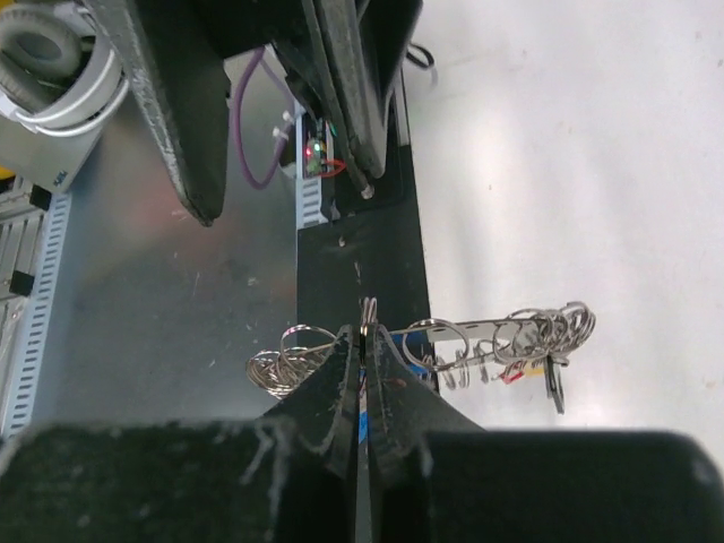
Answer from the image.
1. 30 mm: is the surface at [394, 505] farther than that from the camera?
Yes
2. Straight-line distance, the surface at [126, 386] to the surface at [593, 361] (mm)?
Approximately 449 mm
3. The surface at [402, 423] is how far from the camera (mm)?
Approximately 75 mm
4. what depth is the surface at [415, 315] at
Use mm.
Approximately 424 mm
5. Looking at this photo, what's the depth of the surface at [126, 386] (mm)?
Approximately 510 mm
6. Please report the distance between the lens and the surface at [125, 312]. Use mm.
Approximately 545 mm
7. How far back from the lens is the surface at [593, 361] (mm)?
Approximately 362 mm
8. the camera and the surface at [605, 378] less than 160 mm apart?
No
